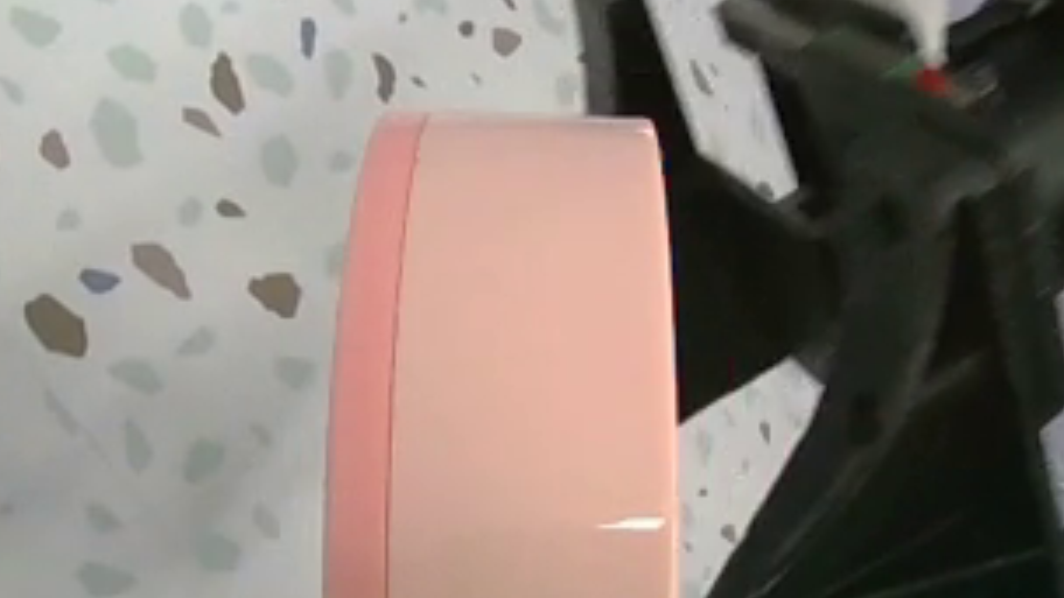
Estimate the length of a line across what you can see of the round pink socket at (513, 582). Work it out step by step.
True size: about 2.6 cm
Edges: (327, 582), (677, 582)
Apparent size = 677 - 327 = 350 px
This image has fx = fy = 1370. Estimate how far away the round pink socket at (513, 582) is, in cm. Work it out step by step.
Distance from the camera = focal length * true size / apparent size = 1370 * 2.6 / 350 = 10.2 cm
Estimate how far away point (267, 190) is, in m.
0.425
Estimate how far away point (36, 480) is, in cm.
33.8
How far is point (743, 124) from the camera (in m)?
0.686
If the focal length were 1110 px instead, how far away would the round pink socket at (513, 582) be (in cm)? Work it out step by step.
Distance from the camera = focal length * true size / apparent size = 1110 * 2.6 / 350 = 8.2 cm
